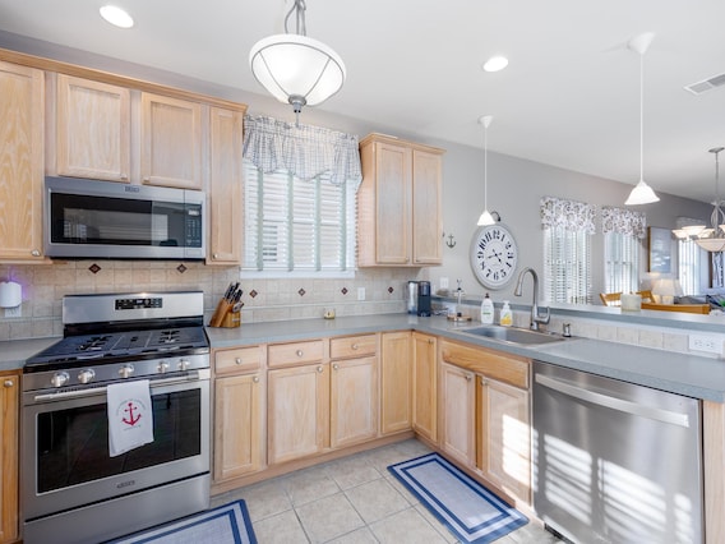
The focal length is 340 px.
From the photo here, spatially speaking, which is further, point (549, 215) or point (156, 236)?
point (549, 215)

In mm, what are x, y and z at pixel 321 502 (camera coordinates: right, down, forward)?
(-250, 1371, 2030)

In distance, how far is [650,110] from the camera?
3061 mm

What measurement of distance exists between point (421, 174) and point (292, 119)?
3.98 ft

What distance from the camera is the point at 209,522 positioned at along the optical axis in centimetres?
184

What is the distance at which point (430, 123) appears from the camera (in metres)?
3.32

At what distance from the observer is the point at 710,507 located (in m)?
1.24

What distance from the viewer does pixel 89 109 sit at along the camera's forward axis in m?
1.94

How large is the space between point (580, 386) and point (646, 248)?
5.68 meters

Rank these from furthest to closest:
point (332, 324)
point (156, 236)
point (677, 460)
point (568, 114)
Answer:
point (568, 114)
point (332, 324)
point (156, 236)
point (677, 460)

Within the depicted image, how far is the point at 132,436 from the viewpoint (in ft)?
5.53

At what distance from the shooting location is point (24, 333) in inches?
78.8

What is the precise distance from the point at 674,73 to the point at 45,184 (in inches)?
161

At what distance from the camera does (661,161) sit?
4.50 metres

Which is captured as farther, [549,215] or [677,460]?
[549,215]

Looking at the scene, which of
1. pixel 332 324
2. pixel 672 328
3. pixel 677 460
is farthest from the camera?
pixel 332 324

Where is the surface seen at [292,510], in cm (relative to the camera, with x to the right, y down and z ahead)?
(-40, 137, 196)

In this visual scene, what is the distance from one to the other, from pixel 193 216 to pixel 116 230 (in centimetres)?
42

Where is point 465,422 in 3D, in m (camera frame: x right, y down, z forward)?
(0.66, 0.97, 2.24)

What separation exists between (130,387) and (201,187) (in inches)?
49.8

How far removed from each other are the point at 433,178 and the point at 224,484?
2868 mm

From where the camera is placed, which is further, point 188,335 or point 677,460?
point 188,335

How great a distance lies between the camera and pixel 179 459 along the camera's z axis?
72.7 inches
